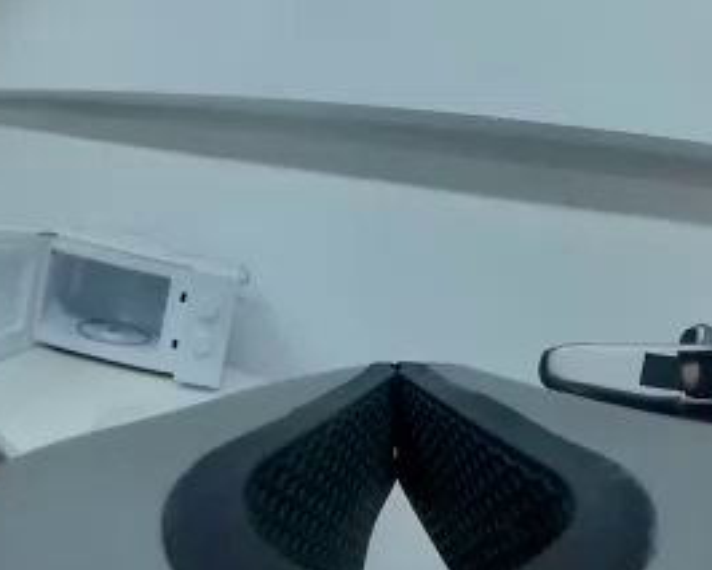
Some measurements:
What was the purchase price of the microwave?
The photo cannot show this.

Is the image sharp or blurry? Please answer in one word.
Blurry

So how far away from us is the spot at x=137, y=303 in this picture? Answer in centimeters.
About 109.0cm.

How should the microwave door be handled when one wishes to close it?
Push the door gently towards the body of the microwave until it latches.

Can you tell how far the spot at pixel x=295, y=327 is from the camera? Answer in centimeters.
About 113.8cm.

